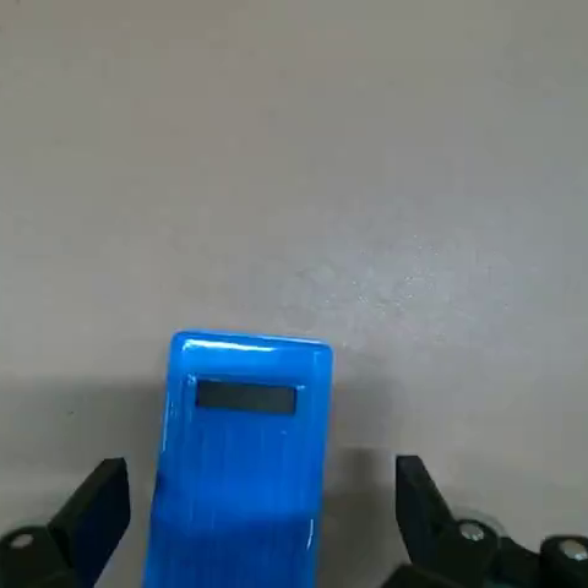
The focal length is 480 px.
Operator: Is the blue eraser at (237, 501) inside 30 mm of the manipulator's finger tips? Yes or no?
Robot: Yes.
